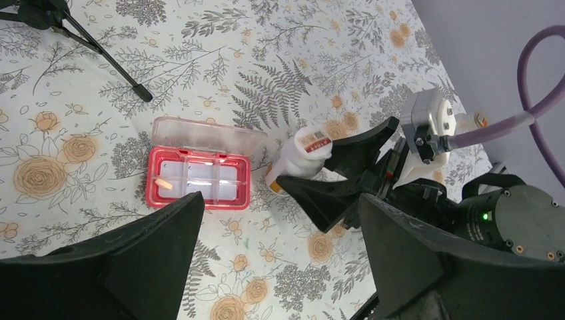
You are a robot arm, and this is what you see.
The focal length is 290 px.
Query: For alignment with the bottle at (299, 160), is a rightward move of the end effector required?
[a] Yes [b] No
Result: [a]
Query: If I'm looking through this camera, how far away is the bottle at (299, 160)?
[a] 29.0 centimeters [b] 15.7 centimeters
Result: [a]
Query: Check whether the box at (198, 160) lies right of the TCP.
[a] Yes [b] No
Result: [b]
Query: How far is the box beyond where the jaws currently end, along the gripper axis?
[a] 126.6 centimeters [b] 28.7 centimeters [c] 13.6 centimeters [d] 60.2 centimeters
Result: [c]
